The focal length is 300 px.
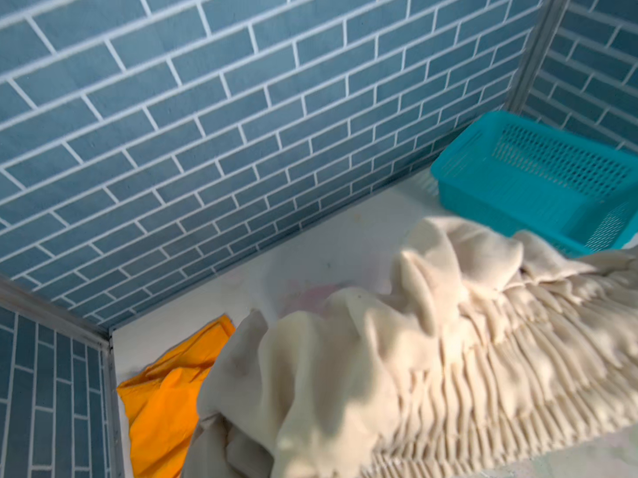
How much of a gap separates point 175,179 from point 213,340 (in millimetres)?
317

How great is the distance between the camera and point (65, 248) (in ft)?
1.66

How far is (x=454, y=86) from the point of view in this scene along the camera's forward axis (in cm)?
72.9

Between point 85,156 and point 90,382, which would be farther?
point 90,382

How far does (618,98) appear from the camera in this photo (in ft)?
2.15

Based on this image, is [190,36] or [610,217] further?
[610,217]

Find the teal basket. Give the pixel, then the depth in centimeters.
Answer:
(537, 180), 78.7 centimeters

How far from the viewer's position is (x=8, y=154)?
0.39 meters

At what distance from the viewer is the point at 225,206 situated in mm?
625

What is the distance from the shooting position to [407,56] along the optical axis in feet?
2.01

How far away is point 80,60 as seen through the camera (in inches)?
14.71

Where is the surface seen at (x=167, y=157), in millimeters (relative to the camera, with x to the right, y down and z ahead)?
(-255, -124, 500)

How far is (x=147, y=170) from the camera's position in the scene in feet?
1.62

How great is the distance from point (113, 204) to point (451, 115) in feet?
2.54

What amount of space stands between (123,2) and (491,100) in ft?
2.70

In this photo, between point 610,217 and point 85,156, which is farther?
point 610,217

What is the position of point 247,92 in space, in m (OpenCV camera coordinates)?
(-0.119, -0.220, 0.502)

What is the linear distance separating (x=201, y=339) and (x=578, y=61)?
985mm
